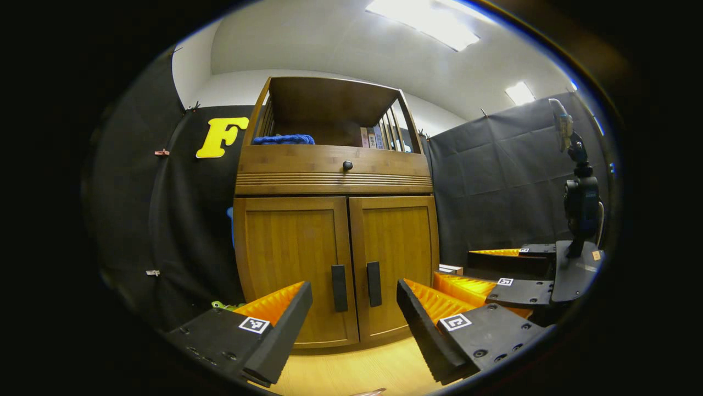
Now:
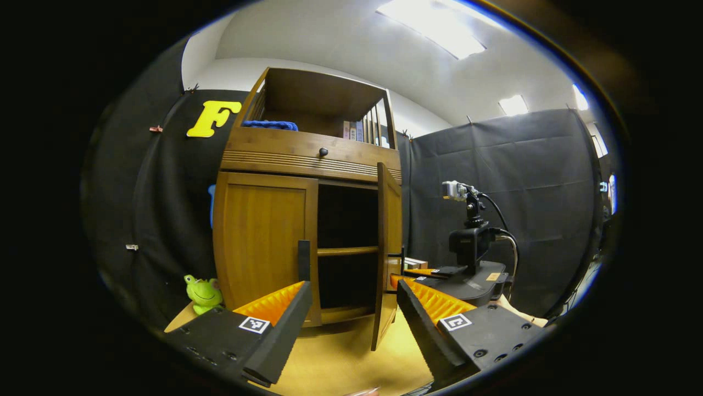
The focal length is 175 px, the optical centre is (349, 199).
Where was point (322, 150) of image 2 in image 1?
[345, 164]
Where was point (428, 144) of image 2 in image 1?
[447, 142]
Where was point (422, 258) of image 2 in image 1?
[456, 263]
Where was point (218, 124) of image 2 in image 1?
[228, 142]
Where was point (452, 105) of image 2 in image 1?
[461, 99]
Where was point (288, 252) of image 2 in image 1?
[321, 277]
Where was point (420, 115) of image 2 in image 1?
[432, 112]
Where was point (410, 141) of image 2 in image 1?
[427, 140]
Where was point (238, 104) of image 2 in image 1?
[245, 120]
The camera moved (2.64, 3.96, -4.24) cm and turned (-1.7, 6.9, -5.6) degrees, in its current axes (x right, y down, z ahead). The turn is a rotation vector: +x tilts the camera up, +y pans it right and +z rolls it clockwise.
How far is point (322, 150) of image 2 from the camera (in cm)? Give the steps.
In image 1: (345, 164)
Lens distortion: too large to triangulate
Depth: about 49.2 cm
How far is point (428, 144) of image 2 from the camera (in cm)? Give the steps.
In image 1: (447, 142)
Lens distortion: too large to triangulate
Depth: about 140.1 cm
